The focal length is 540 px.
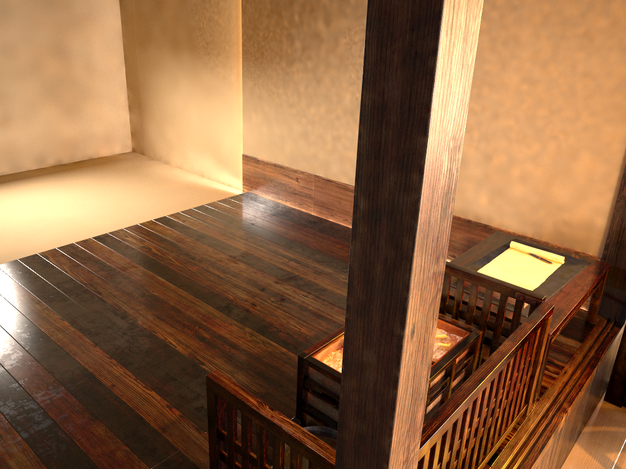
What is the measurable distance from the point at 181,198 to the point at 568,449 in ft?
10.8

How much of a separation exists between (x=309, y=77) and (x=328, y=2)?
517 mm

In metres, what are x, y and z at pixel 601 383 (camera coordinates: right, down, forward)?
(1.48, 0.85, 2.79)

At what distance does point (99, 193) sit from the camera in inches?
178

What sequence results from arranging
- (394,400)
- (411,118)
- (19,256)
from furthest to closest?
(19,256)
(394,400)
(411,118)

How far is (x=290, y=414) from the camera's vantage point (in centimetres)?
213

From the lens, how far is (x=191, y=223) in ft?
12.8

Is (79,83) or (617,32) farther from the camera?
(79,83)

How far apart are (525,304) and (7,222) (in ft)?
11.5

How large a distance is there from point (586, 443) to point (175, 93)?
13.7ft

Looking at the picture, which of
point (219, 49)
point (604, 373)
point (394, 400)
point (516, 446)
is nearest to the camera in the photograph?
point (394, 400)

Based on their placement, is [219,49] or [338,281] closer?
[338,281]

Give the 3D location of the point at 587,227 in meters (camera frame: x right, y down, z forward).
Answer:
(1.45, 0.05, 2.87)

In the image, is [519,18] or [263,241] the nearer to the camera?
[519,18]

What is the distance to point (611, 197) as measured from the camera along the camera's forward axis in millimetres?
2755

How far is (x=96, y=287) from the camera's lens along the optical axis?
2990 mm

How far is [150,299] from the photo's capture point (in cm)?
290

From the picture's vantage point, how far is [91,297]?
9.51 feet

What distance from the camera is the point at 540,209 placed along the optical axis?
3009mm

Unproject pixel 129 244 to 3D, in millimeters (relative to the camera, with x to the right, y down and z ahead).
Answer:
(-1193, 168, 3530)

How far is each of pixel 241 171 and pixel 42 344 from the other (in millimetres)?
2513

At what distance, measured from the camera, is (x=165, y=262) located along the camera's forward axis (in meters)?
3.31

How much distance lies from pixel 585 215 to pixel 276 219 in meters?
2.08
